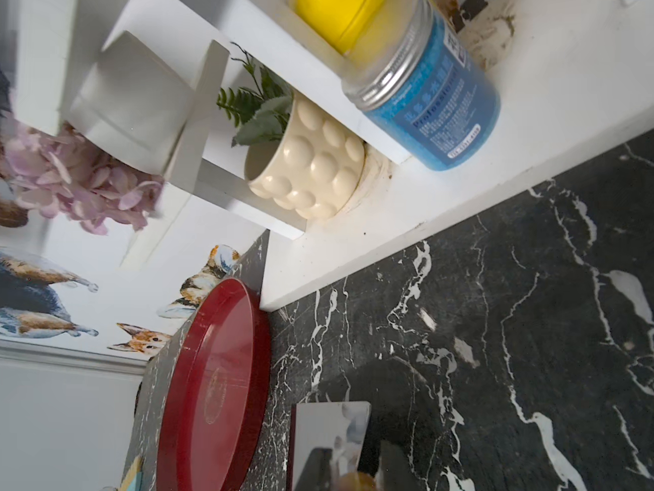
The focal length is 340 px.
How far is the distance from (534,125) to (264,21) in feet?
0.54

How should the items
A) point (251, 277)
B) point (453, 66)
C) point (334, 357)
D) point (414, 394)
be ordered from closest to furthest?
point (453, 66) < point (414, 394) < point (334, 357) < point (251, 277)

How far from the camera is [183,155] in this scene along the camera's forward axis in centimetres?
24.7

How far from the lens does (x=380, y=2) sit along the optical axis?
0.22m

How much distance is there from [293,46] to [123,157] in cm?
12.5

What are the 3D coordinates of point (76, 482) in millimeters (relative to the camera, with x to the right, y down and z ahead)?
(-554, 495, 773)

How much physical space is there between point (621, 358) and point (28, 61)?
0.28m

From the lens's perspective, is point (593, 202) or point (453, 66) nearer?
point (593, 202)

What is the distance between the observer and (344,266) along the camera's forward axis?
0.31m

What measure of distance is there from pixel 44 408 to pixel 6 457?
10.1 centimetres

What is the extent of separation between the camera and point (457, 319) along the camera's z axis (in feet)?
0.69

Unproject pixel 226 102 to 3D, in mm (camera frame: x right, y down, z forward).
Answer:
(-96, -129, 352)

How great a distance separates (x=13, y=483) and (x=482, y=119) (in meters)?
1.04

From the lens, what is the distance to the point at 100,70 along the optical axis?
22.2cm

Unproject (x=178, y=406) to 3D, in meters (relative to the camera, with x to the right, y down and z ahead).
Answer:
(-0.246, 0.254, 0.576)

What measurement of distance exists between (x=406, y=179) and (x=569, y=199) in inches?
4.73

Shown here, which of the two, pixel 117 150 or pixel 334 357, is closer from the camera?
pixel 117 150

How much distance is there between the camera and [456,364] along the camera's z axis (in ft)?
0.66

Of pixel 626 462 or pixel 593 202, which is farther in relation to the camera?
pixel 593 202

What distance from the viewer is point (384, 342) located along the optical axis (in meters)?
0.26

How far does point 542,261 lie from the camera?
0.18 metres

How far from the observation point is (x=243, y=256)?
0.58 meters

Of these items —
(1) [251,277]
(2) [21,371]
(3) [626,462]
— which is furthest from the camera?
(2) [21,371]
